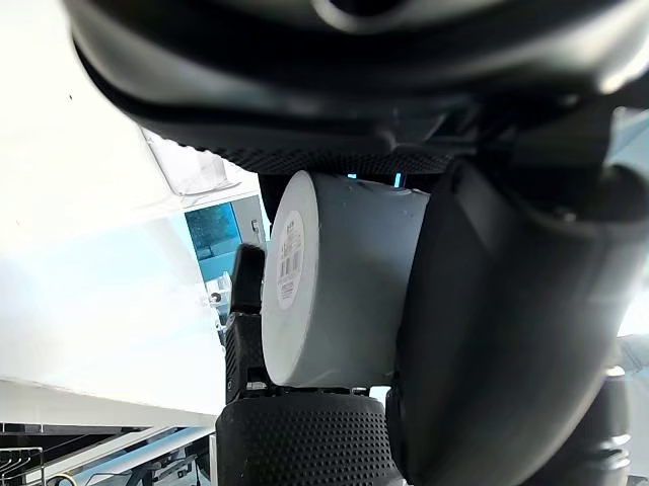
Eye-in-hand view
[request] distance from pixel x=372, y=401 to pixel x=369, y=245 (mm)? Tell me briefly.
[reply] Measured point to point, pixel x=372, y=401 and pixel x=369, y=245 are 118 mm apart.
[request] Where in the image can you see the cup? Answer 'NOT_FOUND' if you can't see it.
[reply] x=344, y=284
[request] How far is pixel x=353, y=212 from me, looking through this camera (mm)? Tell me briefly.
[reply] From the lens, pixel x=353, y=212 is about 69 mm away.
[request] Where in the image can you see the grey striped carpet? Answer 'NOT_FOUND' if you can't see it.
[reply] NOT_FOUND
